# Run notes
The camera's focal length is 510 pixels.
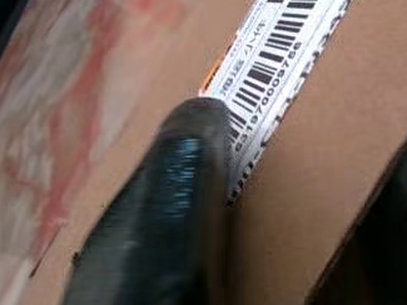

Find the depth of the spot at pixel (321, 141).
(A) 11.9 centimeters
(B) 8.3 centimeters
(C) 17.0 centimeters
B
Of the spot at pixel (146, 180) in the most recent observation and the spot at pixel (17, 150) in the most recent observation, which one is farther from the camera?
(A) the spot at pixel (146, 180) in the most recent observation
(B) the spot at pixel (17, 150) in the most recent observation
B
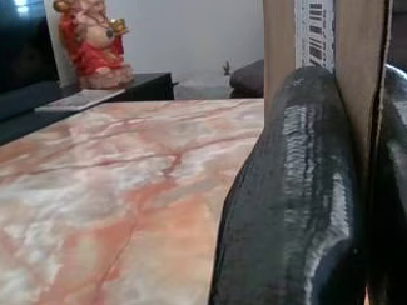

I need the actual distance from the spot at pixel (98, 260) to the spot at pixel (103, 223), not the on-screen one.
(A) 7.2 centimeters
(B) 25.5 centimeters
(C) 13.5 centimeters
A
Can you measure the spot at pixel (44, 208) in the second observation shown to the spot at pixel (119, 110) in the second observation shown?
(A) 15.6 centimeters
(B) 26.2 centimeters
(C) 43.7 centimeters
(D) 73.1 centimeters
C
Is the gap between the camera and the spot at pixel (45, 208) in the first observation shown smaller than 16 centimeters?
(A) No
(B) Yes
A
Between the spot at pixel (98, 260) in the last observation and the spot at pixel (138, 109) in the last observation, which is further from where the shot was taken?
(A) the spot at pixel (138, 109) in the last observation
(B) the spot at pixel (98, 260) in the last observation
A
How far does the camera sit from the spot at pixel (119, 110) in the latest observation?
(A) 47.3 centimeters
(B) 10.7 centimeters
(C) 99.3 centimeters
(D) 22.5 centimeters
C
